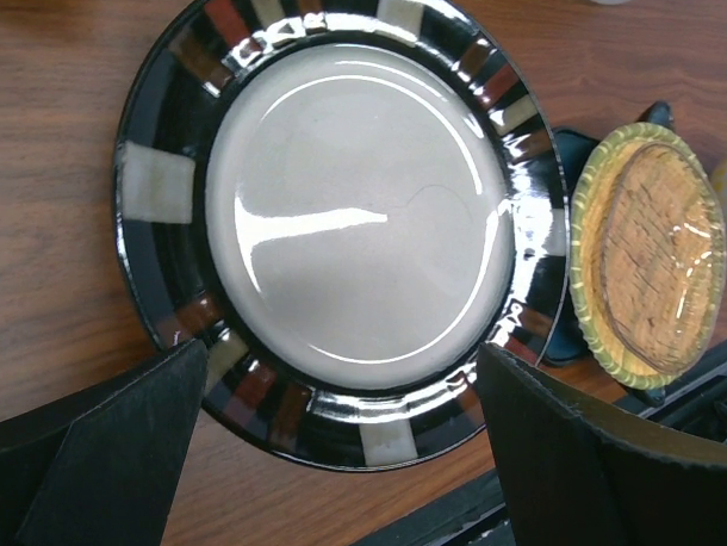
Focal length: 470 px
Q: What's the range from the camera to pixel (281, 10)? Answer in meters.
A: 0.191 m or so.
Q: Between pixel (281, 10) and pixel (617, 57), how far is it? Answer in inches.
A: About 12.2 in apart.
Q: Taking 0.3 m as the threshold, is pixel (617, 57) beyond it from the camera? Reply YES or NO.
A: YES
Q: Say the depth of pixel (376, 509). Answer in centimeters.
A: Looks like 25.7 cm.
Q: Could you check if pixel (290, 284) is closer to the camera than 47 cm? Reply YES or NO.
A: YES
